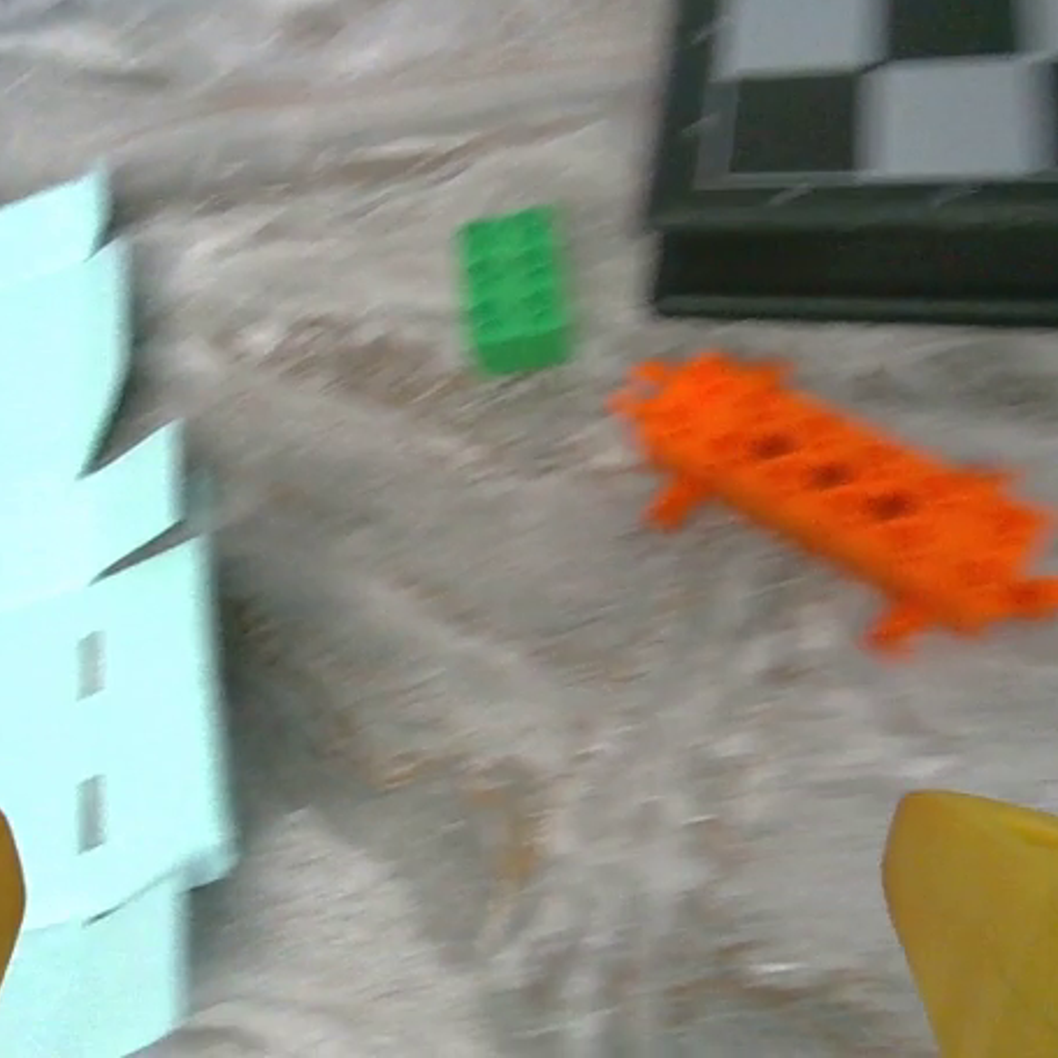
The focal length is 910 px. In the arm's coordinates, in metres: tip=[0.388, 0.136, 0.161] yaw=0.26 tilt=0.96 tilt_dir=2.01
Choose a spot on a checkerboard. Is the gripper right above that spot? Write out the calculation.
Checkerboard: pixel (943, 89)
Going straight down, the gripper lands at: (607, 924)
Offset right in the image ~ 0.116 m
Offset up in the image ~ 0.198 m
Image right, in the arm's axes = (cos(yaw), sin(yaw)) = (cos(0.26), sin(0.26)) = (0.966, 0.257)
Image up, in the arm's axes = (-sin(yaw), cos(yaw)) = (-0.257, 0.966)
Move = offset right * image right + offset up * image up = 0.116 * (0.966, 0.257) + 0.198 * (-0.257, 0.966) = (0.061, 0.221) m
New position = tip + move = (0.388, 0.136) + (0.061, 0.221) = (0.449, 0.357) m
Distance to move = sqrt(0.061**2 + 0.221**2) = 0.229 m
Lined up (within 0.02 m)? 0.229 >= 0.02, so no
